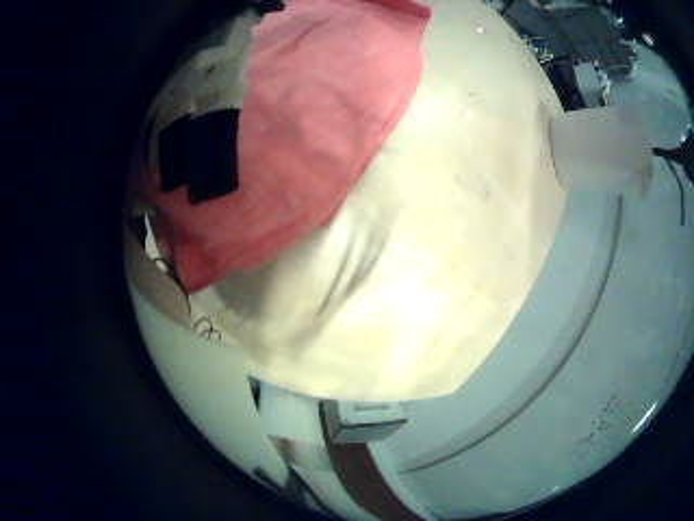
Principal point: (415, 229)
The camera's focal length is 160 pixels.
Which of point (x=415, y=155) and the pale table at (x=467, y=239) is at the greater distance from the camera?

pale table at (x=467, y=239)

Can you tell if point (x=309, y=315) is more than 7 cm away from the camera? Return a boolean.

true

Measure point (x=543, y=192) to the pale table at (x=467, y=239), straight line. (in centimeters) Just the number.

20.4

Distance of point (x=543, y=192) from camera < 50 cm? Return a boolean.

true

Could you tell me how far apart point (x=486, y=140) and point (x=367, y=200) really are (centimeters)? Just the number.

15.5

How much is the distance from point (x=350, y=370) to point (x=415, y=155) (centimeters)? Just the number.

25.4

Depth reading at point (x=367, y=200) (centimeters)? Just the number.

12.9

